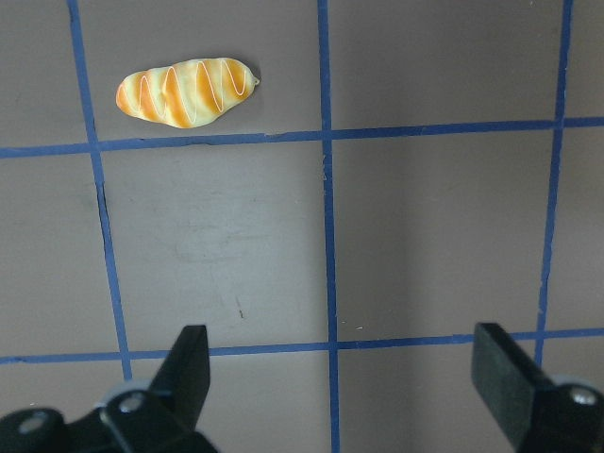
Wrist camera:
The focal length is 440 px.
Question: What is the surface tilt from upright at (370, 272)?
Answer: Approximately 90 deg.

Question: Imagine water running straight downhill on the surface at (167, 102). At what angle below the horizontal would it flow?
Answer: Approximately 15 deg.

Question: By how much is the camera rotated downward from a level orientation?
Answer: Approximately 76 deg.

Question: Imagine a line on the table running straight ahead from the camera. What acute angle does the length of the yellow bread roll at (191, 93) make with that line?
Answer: Approximately 77 deg.

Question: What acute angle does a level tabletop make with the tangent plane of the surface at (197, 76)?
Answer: Approximately 18 deg.

